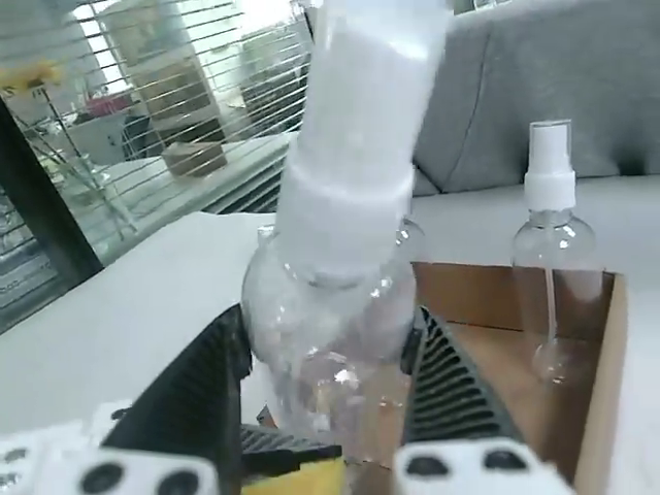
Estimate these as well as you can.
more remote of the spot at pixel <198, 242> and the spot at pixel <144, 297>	The spot at pixel <198, 242>
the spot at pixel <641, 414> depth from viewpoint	24 centimeters
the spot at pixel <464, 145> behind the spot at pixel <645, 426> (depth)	25 centimeters
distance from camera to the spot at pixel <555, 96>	41 centimeters
